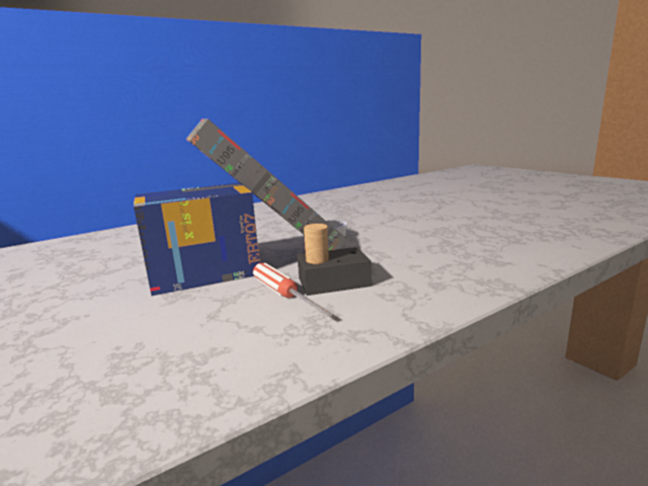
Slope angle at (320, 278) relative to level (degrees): 90
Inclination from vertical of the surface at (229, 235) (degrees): 0
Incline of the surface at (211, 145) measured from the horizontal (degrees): 90
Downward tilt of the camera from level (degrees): 18
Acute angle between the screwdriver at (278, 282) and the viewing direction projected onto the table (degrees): 34
